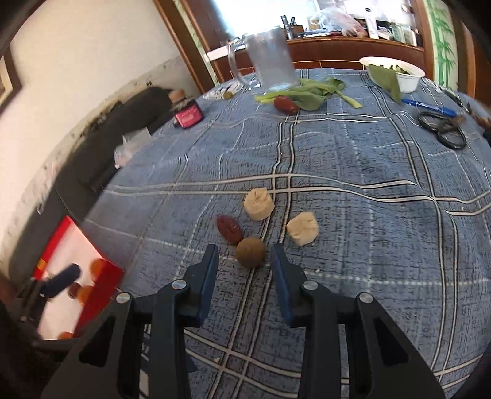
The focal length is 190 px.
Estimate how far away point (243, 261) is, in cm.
13.0
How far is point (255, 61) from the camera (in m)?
0.286
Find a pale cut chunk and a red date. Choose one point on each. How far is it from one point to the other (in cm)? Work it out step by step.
Pale cut chunk: at (258, 203), depth ≈ 15.8 cm
Red date: at (229, 228), depth ≈ 15.1 cm
Offset in the image plane ≈ 3.1 cm
Depth offset = 15.8 - 15.1 = 0.7 cm
Straight-line distance = √(offset in the image plane² + depth offset²) = √(3.1² + 0.7²) = 3.2 cm
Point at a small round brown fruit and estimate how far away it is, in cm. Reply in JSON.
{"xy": [250, 252], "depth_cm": 12.8}
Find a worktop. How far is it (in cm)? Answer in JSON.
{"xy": [368, 245], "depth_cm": 11.2}
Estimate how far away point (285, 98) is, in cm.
25.7
